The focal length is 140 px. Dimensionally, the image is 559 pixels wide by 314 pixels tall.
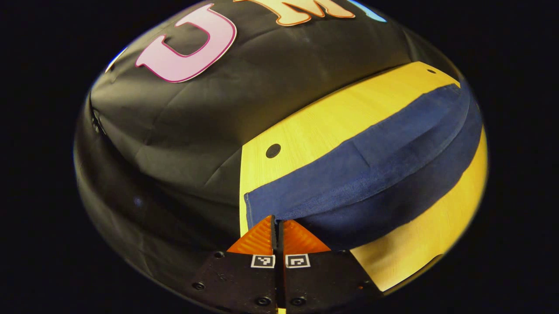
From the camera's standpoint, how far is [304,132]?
0.452m

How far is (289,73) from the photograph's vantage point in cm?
36.3

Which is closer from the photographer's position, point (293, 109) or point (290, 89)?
point (290, 89)

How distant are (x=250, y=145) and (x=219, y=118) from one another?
196mm

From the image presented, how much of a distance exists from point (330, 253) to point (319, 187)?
236 mm

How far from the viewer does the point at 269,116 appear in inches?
19.95

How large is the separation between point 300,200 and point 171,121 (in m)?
0.539

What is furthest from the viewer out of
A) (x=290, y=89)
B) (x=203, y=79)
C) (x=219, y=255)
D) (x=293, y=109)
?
(x=293, y=109)

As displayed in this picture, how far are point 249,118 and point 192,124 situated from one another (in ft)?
0.738

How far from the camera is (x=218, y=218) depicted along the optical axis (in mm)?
659

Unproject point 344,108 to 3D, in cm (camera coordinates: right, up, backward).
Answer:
(22.1, 19.3, -40.7)

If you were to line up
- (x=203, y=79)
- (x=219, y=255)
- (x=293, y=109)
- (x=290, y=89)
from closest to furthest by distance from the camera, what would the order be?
(x=219, y=255)
(x=203, y=79)
(x=290, y=89)
(x=293, y=109)

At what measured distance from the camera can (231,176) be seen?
73.2cm

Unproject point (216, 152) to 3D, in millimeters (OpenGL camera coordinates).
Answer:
(-282, 33, -593)

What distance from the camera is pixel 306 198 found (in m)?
0.298

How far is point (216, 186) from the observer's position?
750 millimetres

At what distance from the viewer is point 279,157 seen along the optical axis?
17.66 inches

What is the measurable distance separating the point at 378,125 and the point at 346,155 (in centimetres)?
12.9

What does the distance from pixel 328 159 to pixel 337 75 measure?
1.176ft

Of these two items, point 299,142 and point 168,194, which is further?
point 168,194

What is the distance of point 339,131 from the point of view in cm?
36.7

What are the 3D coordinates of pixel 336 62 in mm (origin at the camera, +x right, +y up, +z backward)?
(197, 376, -336)

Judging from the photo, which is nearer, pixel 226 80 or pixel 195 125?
pixel 226 80
